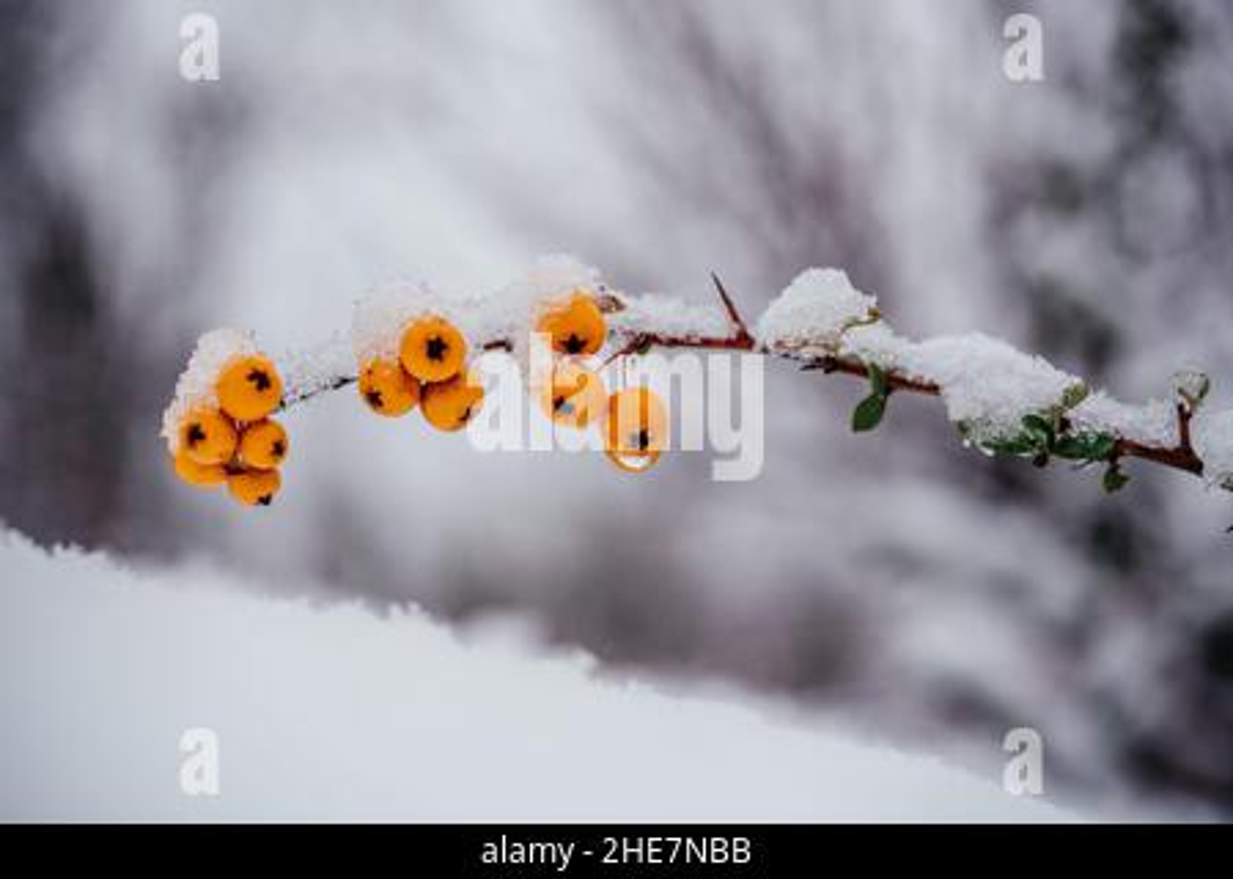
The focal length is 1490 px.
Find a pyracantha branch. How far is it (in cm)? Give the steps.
Position in the image: (836, 366)
Edges: (292, 391), (1190, 432)
Apparent span = sqrt((1190 - 292)**2 + (432 - 391)**2) = 899 px
True span ~ 9.5 cm
Depth = focal length * true span / apparent span = 1490 * 9.5 / 899 = 15.7 cm
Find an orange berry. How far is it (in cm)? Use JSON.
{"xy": [572, 394], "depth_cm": 17.1}
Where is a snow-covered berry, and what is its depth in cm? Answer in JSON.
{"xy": [635, 427], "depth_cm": 17.8}
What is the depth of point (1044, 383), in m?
0.158
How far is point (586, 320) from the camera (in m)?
0.157
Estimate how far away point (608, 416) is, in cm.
18.0
